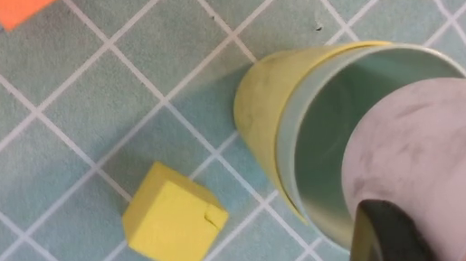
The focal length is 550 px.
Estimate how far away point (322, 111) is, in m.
0.181
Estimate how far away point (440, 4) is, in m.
0.299
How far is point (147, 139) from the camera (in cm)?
27.6
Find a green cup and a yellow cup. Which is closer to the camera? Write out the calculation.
Green cup: at (343, 87), depth: about 18.1 cm
Yellow cup: at (267, 87), depth: about 22.7 cm
Compare the depths: 18.1 < 22.7
Closer to the camera: green cup
